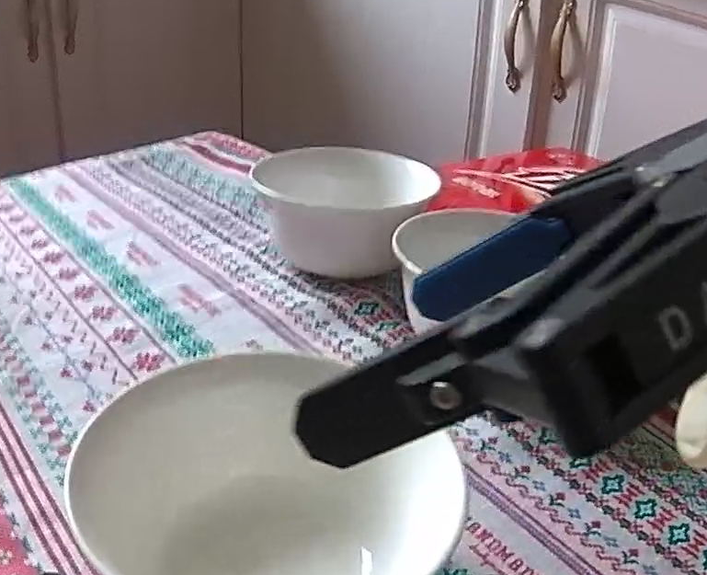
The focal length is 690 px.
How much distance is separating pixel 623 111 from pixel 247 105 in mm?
769

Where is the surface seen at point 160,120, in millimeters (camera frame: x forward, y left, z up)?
(1212, 345, 319)

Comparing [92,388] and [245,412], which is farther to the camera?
[92,388]

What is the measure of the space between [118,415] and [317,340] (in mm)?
155

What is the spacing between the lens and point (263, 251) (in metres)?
0.426

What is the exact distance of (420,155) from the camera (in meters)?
1.043

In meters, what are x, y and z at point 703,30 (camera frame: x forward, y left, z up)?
(0.674, -0.400, 0.309)

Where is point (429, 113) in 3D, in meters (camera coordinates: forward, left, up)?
(1.001, -0.116, 0.261)

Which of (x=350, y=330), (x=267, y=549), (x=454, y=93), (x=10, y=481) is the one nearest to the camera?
(x=267, y=549)

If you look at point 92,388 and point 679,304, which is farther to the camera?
point 92,388

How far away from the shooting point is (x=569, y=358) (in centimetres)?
8.7

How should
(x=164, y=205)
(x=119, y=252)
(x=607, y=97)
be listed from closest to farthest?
(x=119, y=252) → (x=164, y=205) → (x=607, y=97)

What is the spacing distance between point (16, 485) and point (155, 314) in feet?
0.444

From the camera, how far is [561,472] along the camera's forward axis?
268 mm

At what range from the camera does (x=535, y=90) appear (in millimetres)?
857

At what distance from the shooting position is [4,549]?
207 millimetres

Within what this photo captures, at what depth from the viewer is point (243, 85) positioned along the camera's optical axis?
4.314 ft

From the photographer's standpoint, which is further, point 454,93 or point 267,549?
point 454,93

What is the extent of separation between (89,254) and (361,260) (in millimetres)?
174

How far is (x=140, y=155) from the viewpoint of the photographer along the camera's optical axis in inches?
23.07

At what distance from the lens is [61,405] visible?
0.280m

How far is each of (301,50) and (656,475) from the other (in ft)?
3.422

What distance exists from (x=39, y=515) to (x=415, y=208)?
239 millimetres
